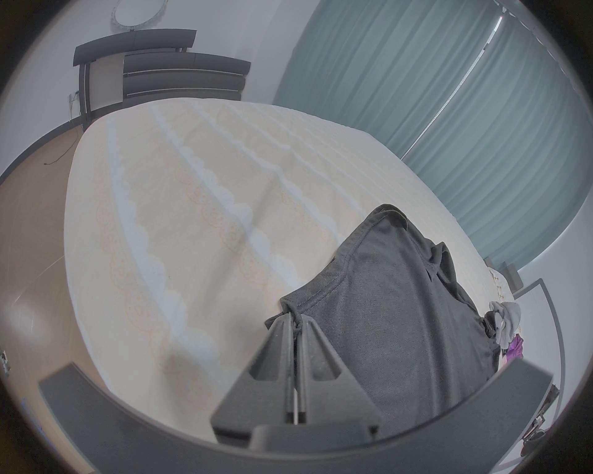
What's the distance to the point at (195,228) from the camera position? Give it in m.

roughly 0.11 m

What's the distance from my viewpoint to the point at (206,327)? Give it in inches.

roughly 3 in

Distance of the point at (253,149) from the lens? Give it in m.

roughly 0.20 m

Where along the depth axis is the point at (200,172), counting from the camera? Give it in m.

roughly 0.14 m

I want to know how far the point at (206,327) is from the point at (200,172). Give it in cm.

roughly 14 cm

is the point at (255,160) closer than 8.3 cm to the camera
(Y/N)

N

